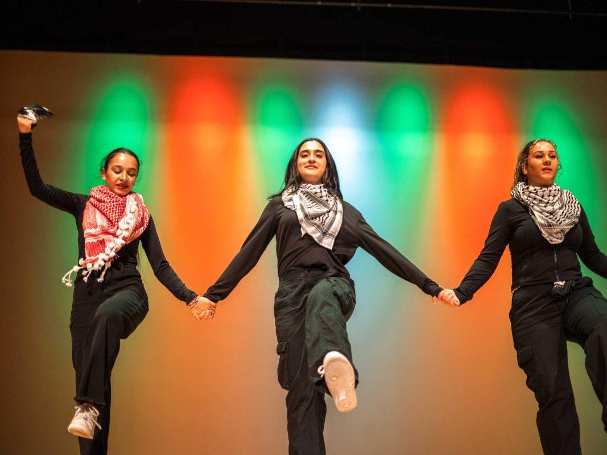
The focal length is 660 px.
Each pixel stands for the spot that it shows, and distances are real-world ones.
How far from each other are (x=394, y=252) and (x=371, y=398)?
1.42 m

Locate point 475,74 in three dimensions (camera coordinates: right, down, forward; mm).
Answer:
(1291, -1148, 4926)

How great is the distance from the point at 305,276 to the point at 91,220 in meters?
1.18

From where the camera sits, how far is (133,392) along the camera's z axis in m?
4.42

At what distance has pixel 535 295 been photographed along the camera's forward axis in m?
3.28

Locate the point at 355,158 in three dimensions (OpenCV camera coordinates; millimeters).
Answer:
(377, -499, 4783)

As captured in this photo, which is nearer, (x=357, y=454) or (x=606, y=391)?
(x=606, y=391)

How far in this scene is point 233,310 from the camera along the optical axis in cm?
458

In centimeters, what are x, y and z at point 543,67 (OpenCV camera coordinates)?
(185, -123, 504)

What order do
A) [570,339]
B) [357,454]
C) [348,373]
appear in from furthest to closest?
[357,454] > [570,339] > [348,373]

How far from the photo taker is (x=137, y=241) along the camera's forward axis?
11.7 feet

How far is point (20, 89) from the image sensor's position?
4.81 metres

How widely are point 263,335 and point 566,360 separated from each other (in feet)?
6.74

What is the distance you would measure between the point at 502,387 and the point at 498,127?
6.16 feet

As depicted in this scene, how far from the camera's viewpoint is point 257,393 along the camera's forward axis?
441 cm

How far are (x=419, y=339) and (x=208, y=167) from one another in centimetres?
192

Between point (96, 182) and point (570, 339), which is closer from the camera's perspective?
point (570, 339)

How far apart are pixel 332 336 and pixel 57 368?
245cm

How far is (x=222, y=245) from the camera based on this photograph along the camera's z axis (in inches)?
183

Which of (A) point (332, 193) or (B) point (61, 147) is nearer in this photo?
(A) point (332, 193)

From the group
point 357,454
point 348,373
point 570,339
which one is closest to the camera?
point 348,373

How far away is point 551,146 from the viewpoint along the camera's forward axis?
11.8 feet

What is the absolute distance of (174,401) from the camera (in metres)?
4.40
